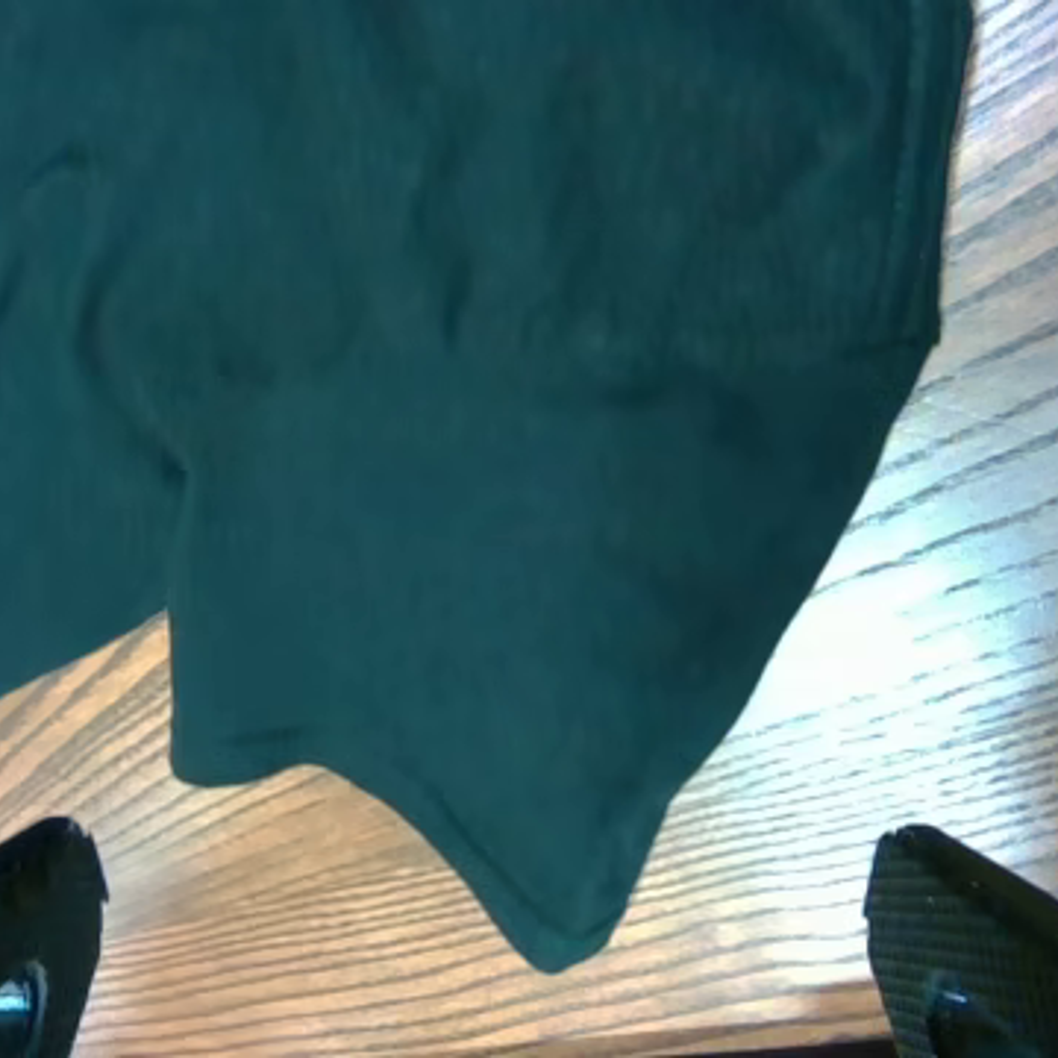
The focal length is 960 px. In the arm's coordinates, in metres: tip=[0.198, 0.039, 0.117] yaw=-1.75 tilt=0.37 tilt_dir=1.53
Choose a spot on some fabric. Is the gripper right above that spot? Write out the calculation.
Fabric: at (357, 327)
Spot straight below the gripper: (702, 434)
Error right in the image ≈ -0.081 m
Error up in the image ≈ 0.014 m
Image right, in the arm's axes = (cos(yaw), sin(yaw)) = (cos(-1.75), sin(-1.75)) = (-0.178, -0.984)
Image up, in the arm's axes = (-sin(yaw), cos(yaw)) = (0.984, -0.178)
Move = error right × image right + error up × image up = -0.081 × (-0.178, -0.984) + 0.014 × (0.984, -0.178) = (0.028, 0.077) m
Goal = tip + move = (0.198, 0.039) + (0.028, 0.077) = (0.226, 0.116) m
Length of the move = √(0.028² + 0.077²) = 0.082 m
Lined up (within 0.02 m)? 0.082 ≥ 0.02, so no
